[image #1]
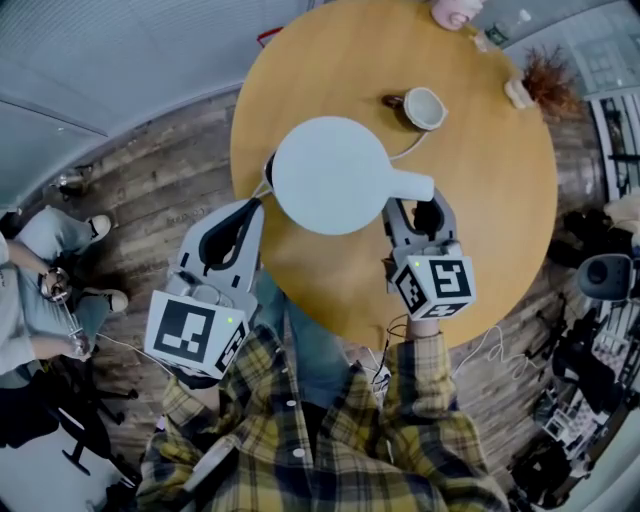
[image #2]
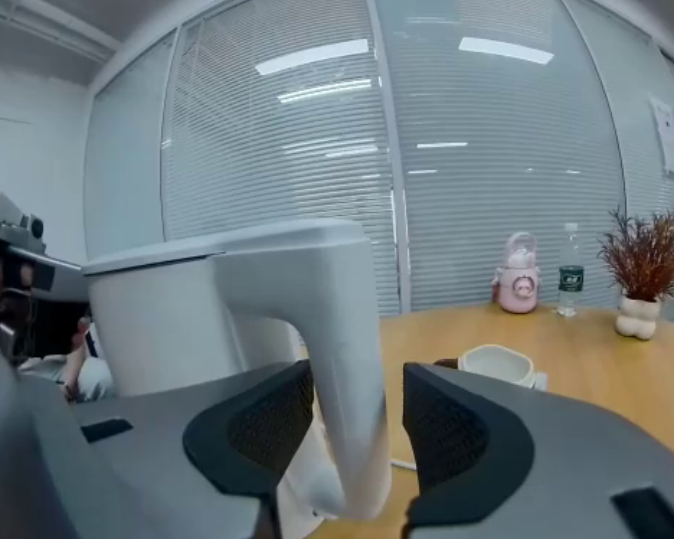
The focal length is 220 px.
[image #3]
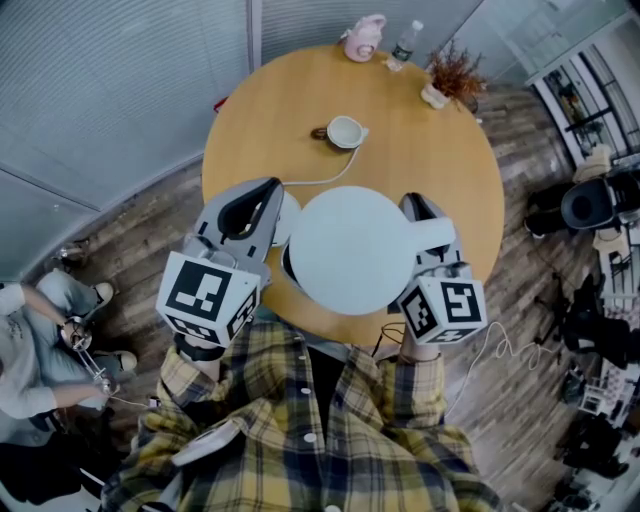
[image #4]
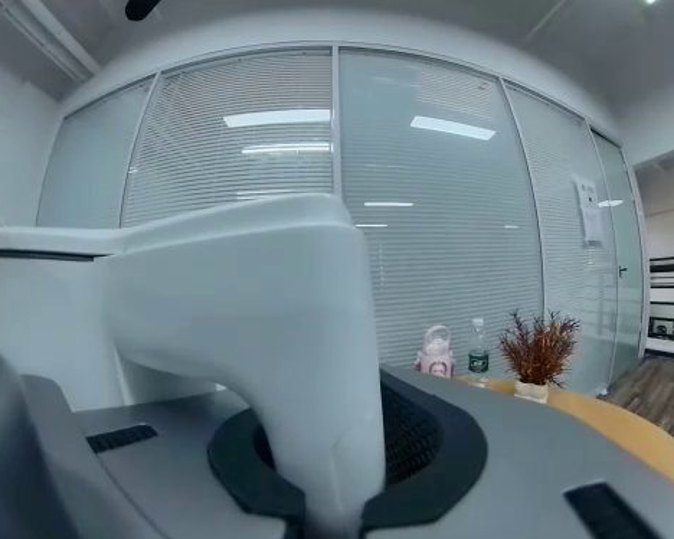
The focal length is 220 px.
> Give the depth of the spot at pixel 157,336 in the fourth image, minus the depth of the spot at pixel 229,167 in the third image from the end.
-0.705m
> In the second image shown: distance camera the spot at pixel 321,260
0.078m
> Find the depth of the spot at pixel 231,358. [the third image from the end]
0.105m
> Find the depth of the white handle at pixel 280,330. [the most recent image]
0.058m
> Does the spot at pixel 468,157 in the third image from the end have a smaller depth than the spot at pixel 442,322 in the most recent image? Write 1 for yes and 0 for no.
1
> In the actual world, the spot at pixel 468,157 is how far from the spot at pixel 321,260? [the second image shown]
0.777m
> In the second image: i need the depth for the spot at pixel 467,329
0.448m
